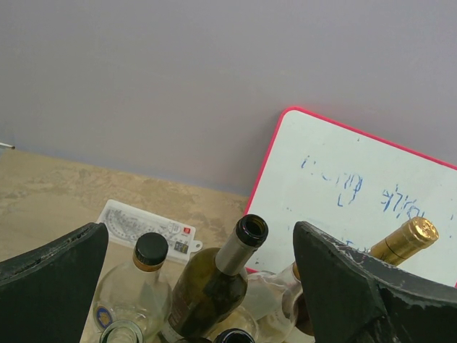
(1) If this photo were printed and then turned round through a full circle, which side would the black cap at (152, 244) be on, right or left?
Solution: left
(2) One statement says the black cap at (152, 244) is right of the image centre; another says it is left. Which should be accepted, the first or the second?
Solution: the second
